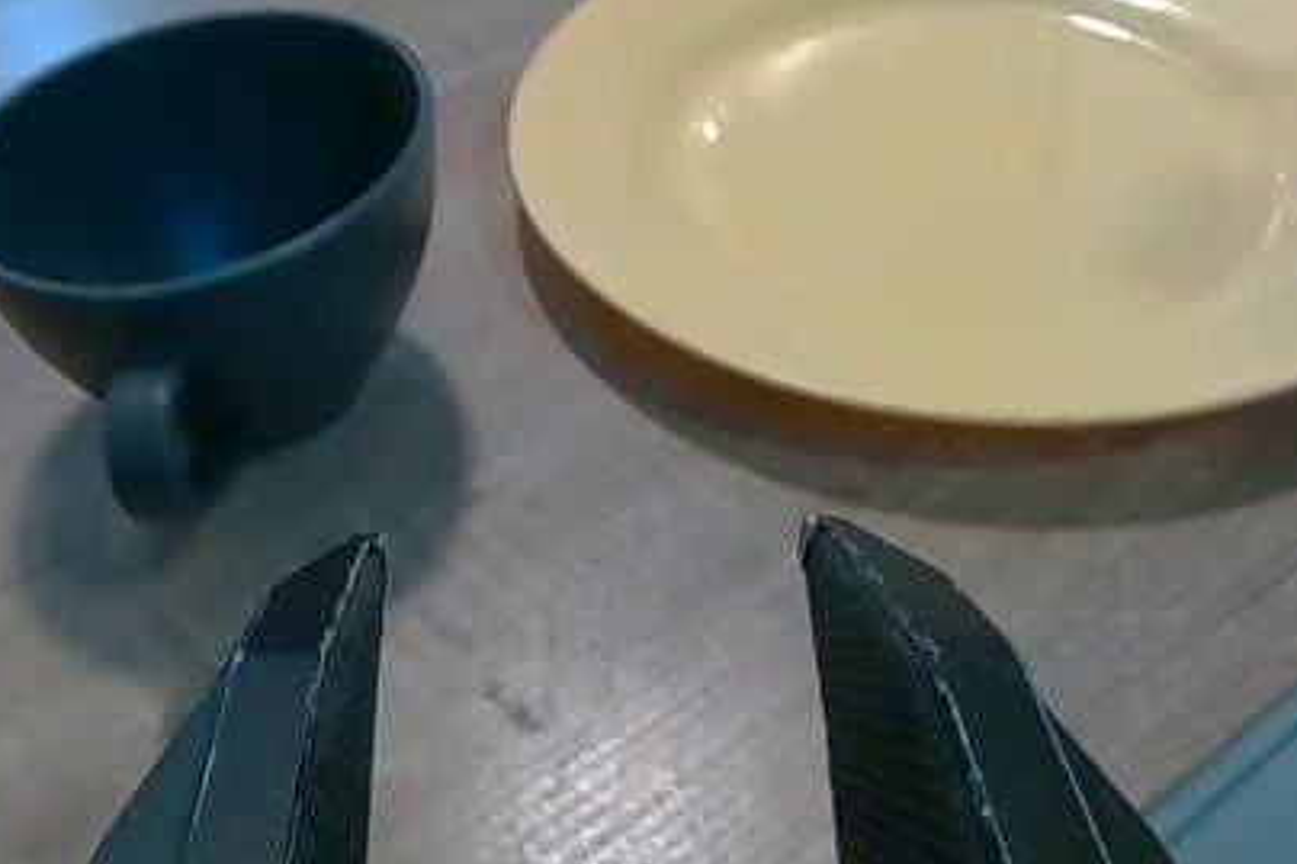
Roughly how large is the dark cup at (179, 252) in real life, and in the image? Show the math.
Actual size ≈ 8.7 cm
Endpoints: (35, 348), (429, 89)
Apparent size = sqrt((429 - 35)^2 + (348 - 89)^2) = 472 px
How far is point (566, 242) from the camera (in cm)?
29.8
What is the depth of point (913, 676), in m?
0.082
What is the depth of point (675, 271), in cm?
28.9
